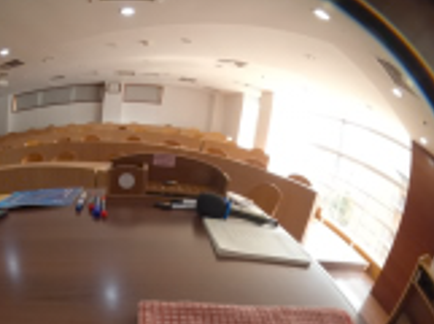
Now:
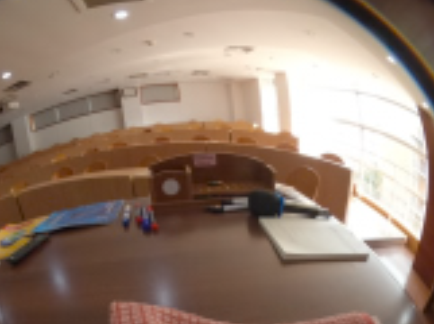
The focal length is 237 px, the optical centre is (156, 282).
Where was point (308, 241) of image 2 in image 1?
[248, 243]
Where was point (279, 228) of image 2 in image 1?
[221, 228]
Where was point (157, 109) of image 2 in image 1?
[137, 108]
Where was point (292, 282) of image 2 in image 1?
[223, 275]
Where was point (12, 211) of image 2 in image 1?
out of view
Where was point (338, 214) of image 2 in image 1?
[294, 232]
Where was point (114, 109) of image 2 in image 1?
[95, 102]
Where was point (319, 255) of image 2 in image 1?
[256, 256]
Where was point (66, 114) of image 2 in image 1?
[47, 100]
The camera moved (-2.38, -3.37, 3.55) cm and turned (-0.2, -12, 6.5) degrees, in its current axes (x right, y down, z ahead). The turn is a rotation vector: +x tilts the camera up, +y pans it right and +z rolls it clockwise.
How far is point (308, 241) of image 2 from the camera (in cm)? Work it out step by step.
In image 1: (248, 243)
Lens distortion: too large to triangulate
Estimated depth ≈ 42.9 cm
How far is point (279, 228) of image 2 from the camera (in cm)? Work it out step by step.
In image 1: (221, 228)
Lens distortion: too large to triangulate
Estimated depth ≈ 48.8 cm
